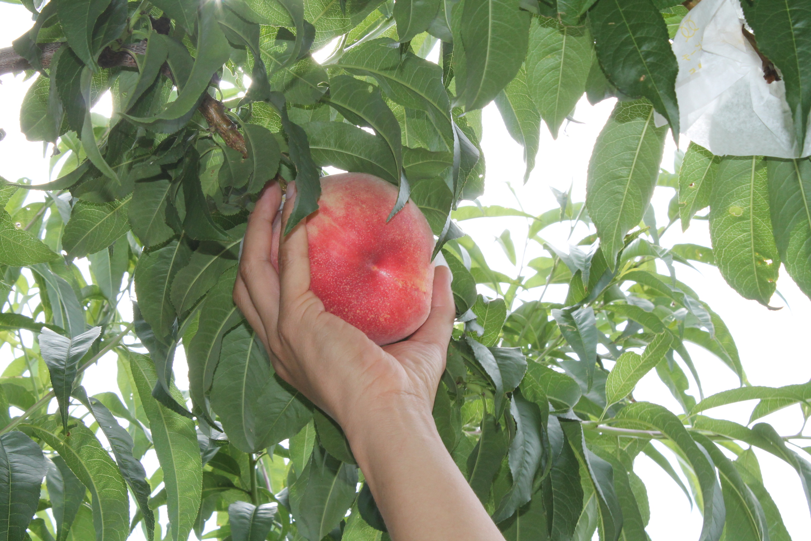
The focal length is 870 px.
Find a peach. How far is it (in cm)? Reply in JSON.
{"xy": [368, 257], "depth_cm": 40.5}
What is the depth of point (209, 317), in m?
0.44
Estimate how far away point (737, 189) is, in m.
0.42
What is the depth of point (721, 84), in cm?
36.7
